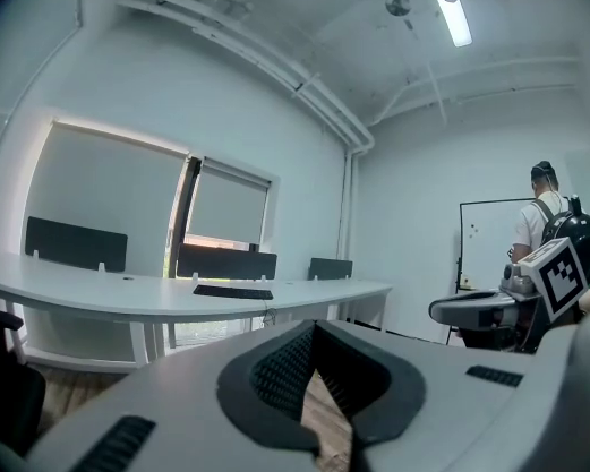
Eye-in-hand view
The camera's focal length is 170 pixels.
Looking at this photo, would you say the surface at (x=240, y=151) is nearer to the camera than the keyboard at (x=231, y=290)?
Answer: no
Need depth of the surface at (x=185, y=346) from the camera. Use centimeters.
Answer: 130.7 cm
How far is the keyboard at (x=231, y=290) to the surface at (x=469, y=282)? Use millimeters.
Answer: 2016 mm
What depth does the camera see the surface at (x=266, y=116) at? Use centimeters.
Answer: 156.0 cm
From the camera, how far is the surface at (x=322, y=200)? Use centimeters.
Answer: 207.3 cm
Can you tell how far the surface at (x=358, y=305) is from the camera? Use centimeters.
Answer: 229.5 cm
